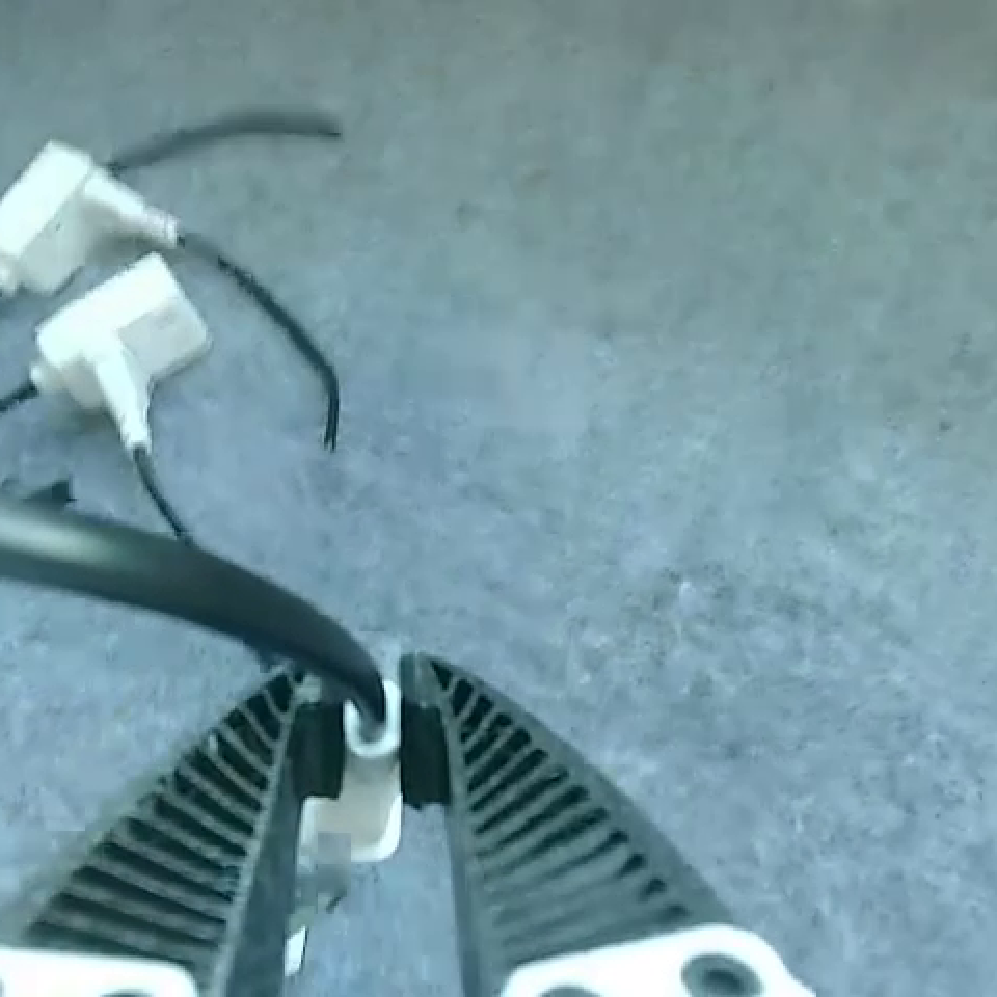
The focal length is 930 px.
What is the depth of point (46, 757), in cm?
25.8
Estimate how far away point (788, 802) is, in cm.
21.3
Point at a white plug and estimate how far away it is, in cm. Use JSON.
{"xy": [129, 333], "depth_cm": 30.0}
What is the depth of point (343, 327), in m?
0.307
